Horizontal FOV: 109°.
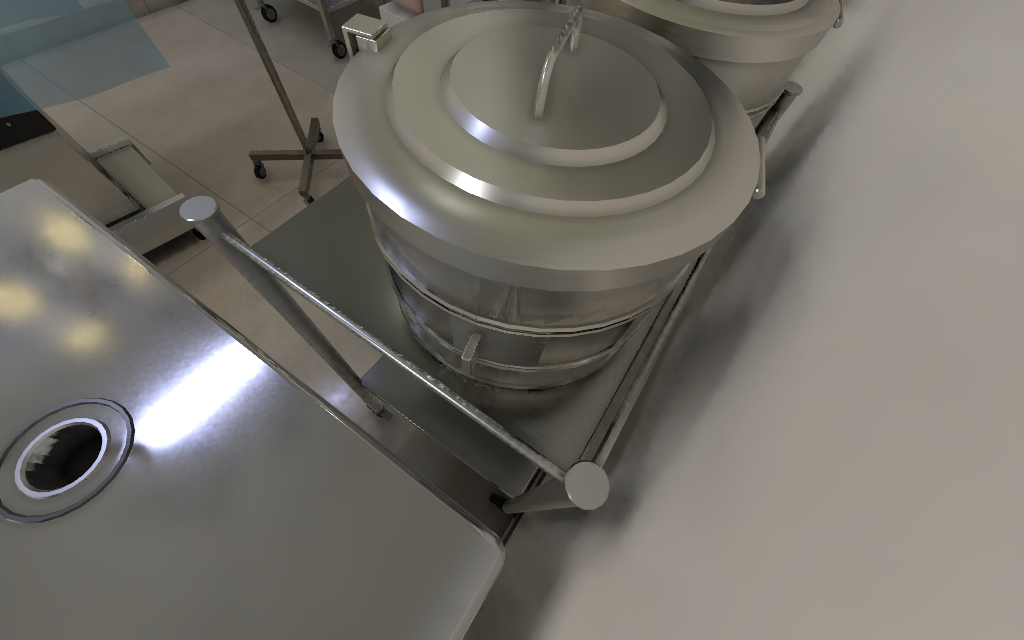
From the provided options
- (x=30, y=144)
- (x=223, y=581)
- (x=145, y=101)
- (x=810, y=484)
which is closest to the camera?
(x=810, y=484)

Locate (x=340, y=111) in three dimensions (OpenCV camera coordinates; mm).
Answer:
(-107, -130, 228)

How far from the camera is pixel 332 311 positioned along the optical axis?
34.6 cm

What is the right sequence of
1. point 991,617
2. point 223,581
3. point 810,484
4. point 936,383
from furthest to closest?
point 223,581
point 810,484
point 936,383
point 991,617

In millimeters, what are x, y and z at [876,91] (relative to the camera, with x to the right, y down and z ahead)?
(324, -203, 325)

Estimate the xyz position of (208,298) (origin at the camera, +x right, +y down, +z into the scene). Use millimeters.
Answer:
(-1014, -72, 1220)

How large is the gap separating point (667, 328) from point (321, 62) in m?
2.352

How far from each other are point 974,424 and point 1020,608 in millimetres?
45

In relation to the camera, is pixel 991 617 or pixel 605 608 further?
pixel 605 608

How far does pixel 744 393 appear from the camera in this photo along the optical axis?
0.728 ft

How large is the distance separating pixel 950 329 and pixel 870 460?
0.164ft

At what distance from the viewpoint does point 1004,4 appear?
0.683 ft

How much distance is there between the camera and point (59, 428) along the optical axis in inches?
11.32

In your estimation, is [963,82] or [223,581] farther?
[223,581]

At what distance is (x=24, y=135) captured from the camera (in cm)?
90.2

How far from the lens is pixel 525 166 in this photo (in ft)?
0.690

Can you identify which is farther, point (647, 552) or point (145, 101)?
point (145, 101)

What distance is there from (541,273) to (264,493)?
27.3cm

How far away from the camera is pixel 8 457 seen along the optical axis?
276 millimetres

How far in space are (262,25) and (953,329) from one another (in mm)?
2940

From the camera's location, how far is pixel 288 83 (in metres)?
1.802

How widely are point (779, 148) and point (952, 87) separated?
47.2cm

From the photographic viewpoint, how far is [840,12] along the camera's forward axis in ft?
1.235
